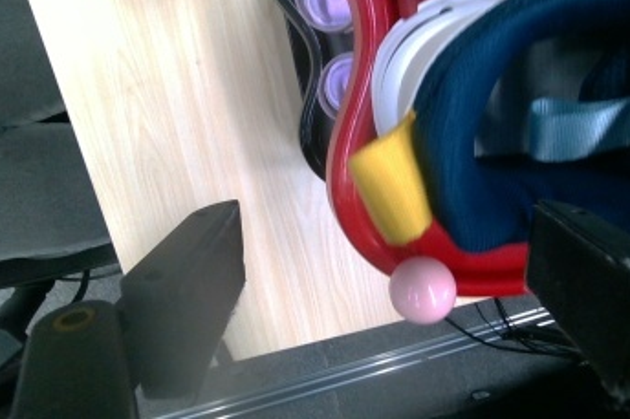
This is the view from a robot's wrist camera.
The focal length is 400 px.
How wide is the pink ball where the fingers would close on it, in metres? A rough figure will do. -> A gripper closing on the pink ball needs an opening of about 0.03 metres.
